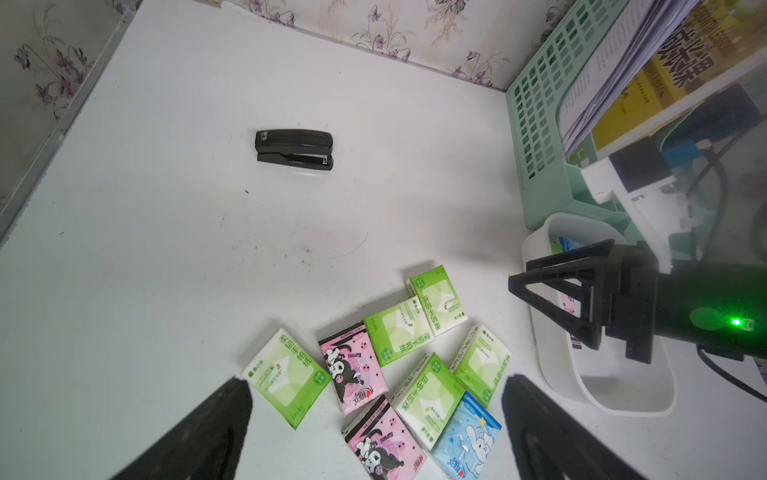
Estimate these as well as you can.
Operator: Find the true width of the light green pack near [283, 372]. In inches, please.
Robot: 2.8 inches
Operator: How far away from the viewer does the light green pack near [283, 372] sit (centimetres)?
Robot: 26.6 centimetres
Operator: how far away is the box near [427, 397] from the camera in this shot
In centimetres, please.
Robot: 29.1 centimetres
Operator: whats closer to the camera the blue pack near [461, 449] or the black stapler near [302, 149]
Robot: The blue pack
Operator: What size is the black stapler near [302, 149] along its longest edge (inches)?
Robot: 3.9 inches
